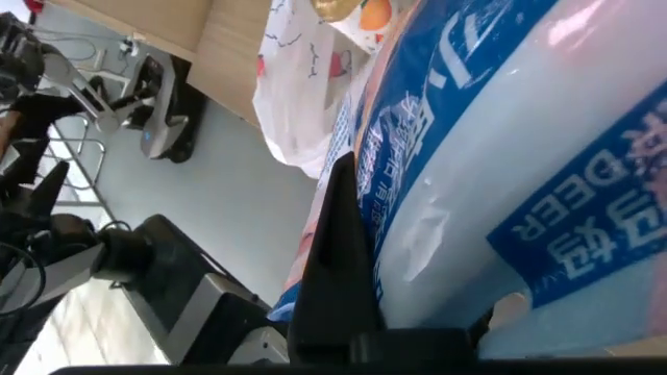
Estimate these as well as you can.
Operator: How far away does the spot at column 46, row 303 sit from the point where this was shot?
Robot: I'd say 408 millimeters.
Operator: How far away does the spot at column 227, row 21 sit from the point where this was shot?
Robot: I'd say 632 millimeters.
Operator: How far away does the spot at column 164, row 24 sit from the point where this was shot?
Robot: I'd say 654 millimeters.
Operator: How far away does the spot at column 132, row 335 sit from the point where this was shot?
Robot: I'd say 2164 millimeters.
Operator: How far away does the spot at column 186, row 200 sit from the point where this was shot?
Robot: I'd say 1892 millimeters.
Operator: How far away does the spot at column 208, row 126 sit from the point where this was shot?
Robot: I'd say 1852 millimeters.
